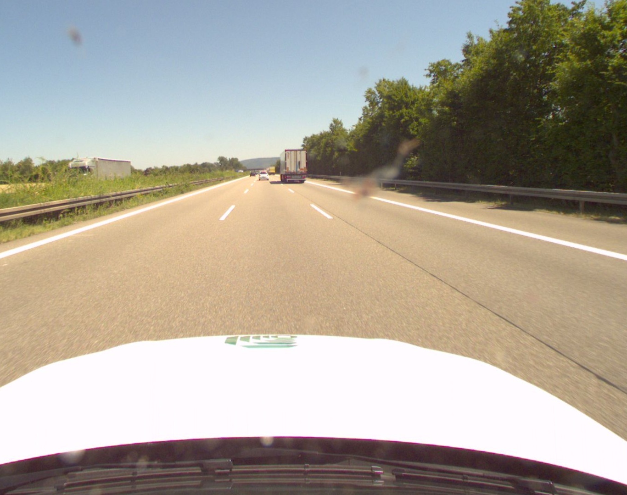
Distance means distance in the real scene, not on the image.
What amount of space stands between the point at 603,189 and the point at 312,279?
15.1 metres

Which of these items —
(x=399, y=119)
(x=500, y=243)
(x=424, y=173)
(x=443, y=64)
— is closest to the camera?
(x=500, y=243)

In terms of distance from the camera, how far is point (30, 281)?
19.8 feet

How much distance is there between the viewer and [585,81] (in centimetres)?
1709

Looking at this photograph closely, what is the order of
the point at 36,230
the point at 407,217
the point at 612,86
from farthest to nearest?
the point at 612,86 → the point at 407,217 → the point at 36,230

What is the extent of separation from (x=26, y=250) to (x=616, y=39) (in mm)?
18761

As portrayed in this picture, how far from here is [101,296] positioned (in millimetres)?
5368

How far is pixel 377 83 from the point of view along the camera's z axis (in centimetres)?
4535

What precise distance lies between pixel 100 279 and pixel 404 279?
14.1ft

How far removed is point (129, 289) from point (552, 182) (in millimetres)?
19113

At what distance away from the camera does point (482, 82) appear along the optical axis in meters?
22.6

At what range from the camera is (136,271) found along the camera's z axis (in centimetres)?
675

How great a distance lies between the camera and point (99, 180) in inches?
664

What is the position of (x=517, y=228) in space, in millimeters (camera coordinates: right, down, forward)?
(4875, -546, 11714)

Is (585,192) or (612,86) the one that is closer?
(585,192)

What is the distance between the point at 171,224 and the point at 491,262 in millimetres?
8641

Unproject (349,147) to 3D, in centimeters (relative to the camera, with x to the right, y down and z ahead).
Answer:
(465, -1343, 6018)

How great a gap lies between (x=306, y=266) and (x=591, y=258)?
4.74 metres

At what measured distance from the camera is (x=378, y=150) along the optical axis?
46460 millimetres

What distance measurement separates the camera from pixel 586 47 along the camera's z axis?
1648cm

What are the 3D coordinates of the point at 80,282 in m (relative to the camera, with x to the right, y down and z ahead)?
(-3.28, 0.50, 6.03)

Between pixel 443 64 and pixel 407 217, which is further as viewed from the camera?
pixel 443 64

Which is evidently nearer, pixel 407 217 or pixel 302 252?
pixel 302 252
